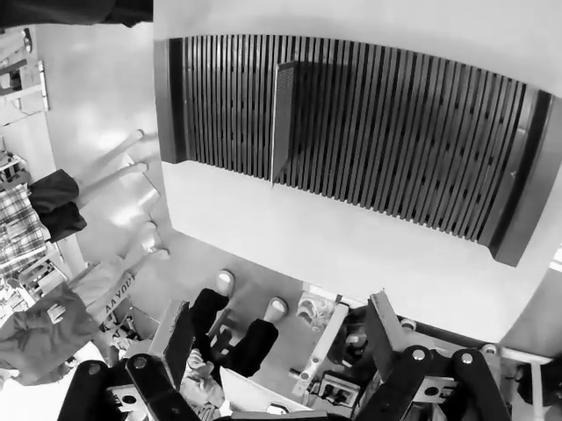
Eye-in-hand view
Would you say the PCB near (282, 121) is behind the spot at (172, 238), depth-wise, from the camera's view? nope
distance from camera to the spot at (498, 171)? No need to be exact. ~26 cm
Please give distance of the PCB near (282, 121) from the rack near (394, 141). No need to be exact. ~12 cm
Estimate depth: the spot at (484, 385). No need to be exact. ~7 cm
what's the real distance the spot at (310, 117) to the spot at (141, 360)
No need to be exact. ~30 cm
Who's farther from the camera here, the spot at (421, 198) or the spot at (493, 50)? the spot at (421, 198)
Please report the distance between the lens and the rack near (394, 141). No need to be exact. ~31 cm
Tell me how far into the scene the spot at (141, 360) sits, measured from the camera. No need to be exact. ~9 cm
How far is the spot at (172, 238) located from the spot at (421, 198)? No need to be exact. ~212 cm
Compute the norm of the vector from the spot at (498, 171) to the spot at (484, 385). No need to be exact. ~26 cm
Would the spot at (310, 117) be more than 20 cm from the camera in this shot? yep
